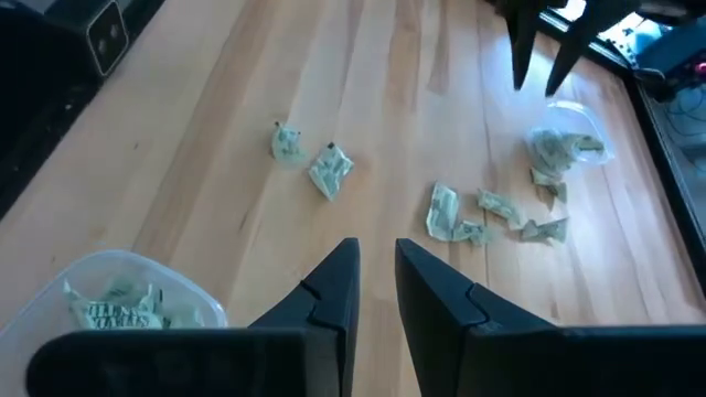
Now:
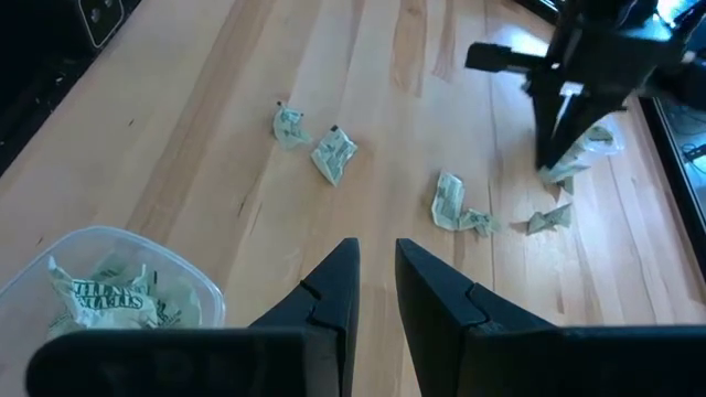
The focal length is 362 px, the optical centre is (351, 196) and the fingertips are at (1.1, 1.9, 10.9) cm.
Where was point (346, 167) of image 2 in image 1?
[343, 183]
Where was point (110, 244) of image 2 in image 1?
[118, 265]
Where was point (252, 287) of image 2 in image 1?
[252, 302]
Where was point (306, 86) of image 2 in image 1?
[303, 105]
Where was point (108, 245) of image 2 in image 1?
[116, 266]
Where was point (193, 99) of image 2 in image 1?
[195, 122]
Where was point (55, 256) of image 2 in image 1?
[69, 279]
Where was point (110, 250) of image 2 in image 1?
[118, 272]
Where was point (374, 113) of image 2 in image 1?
[370, 129]
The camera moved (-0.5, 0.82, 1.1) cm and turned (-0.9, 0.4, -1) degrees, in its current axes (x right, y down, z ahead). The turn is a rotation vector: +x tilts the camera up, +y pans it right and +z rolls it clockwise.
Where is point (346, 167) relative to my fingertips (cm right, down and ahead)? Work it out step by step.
Match in image 1: (343, 183)
Lens distortion: small
With the camera's turn undone = (343, 183) rotated by (0.9, -0.4, 1) degrees = (341, 177)
Parallax in y = 177 − 167 = 10 px
Pixels from centre = 177 − 196 = -19 px
Depth = (focal length × move down − pixels from centre × move ahead) ÷ parallax = (362 × 0.82 − (-19) × 1.1) ÷ 10 = (296.84 − (-20.9)) ÷ 10 = 317.74 ÷ 10 = 31.8 cm
Right of the camera = (x − centre x) × depth ÷ focal length = (346 − 351) × 31.8 ÷ 362 = -0.4 cm
Down from the camera = (y − centre y) × depth ÷ focal length = (167 − 196) × 31.8 ÷ 362 = -2.5 cm
Offset = (right, down, depth) − fingertips = (-0.4, -2.5, 31.8) − (1.1, 1.9, 10.9) = (-1.5, -4.4, 20.9) cm
If I closed now, would that point be between the fingertips? no
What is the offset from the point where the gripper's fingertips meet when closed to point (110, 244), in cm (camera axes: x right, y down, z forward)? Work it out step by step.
Match in image 1: (118, 265)
Lens distortion: small, but the shift is too small to rely on once the turn is undone
Estimated depth ≈ 17.2 cm
Right of the camera ≈ -11.6 cm
Down from the camera ≈ 2.3 cm
Offset = (right, down, depth) − fingertips = (-11.6, 2.3, 17.2) − (1.1, 1.9, 10.9) = (-12.7, 0.4, 6.3) cm
If I closed now, would that point be between the fingertips? no
